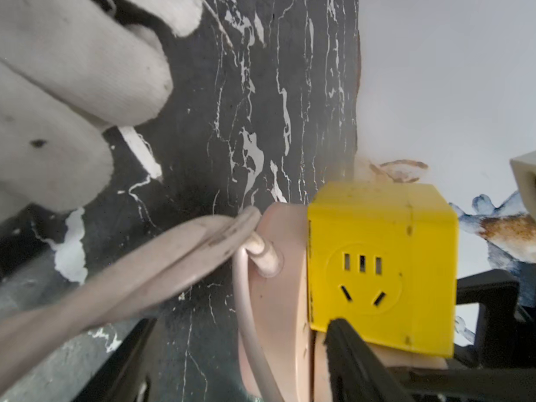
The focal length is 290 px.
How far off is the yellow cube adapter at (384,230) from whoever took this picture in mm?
120 millimeters

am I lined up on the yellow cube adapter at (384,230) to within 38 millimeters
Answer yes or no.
No

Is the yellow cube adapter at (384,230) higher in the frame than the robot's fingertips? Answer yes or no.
Yes

